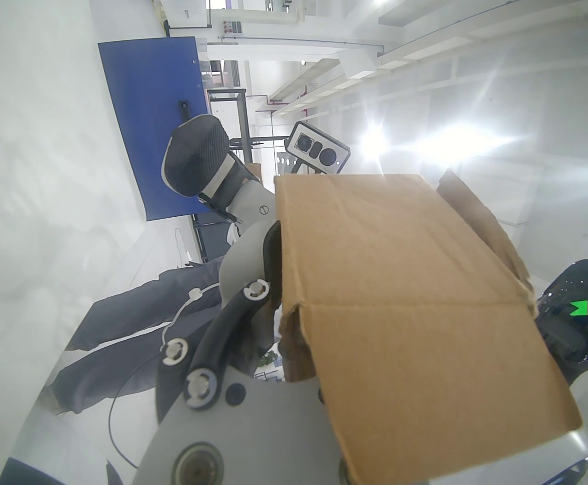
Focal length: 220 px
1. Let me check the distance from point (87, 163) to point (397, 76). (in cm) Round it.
Estimated: 652 cm.
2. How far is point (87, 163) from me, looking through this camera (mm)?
Somewhere near 299 mm.
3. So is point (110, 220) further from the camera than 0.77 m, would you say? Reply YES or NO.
NO
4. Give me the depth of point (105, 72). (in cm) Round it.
Maybe 41 cm.
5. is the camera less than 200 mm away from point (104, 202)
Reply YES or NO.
NO
